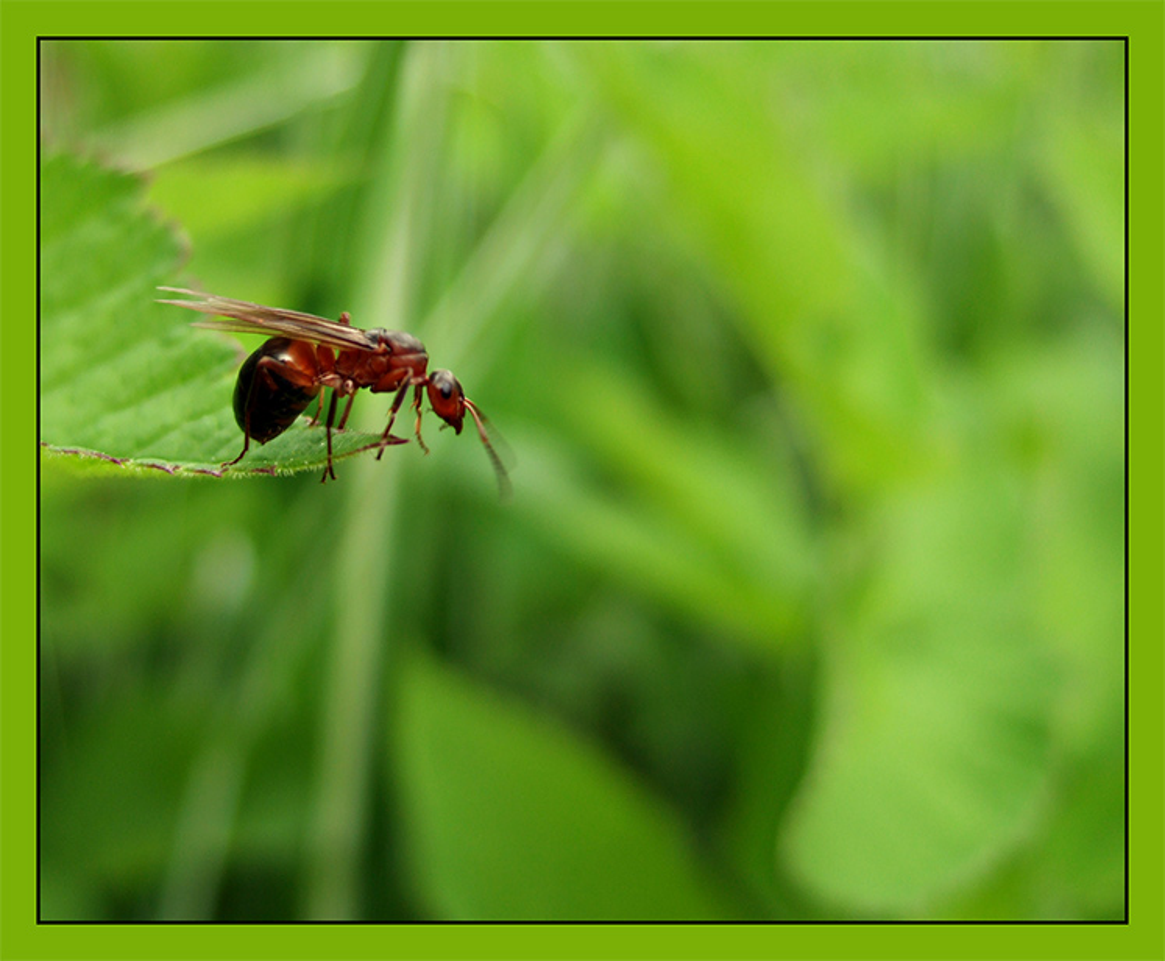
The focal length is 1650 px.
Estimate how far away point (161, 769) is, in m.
0.092
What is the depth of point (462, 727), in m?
0.090
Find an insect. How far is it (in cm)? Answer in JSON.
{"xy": [334, 368], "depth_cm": 6.5}
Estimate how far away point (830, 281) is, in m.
0.089
